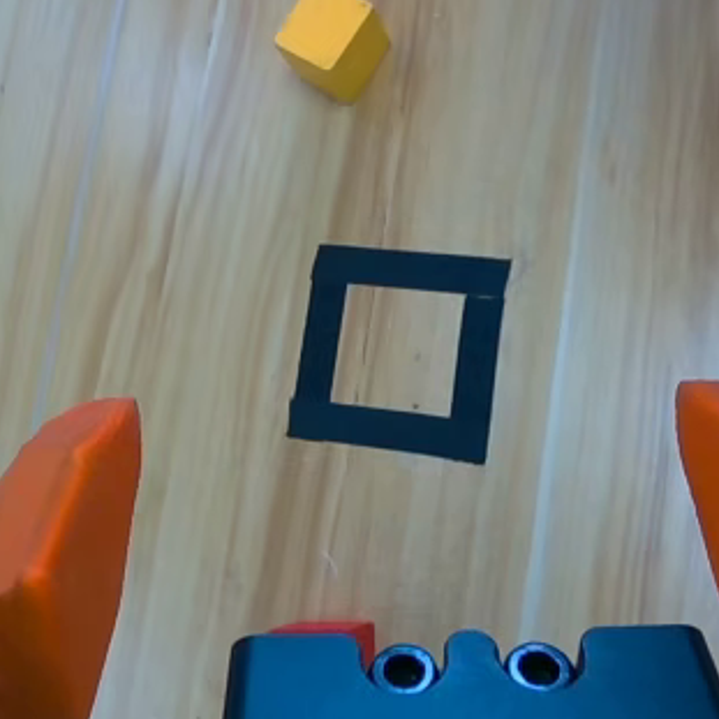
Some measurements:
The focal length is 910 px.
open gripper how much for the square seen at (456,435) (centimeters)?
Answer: 9.9 cm
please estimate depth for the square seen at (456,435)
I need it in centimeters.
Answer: 44.3 cm
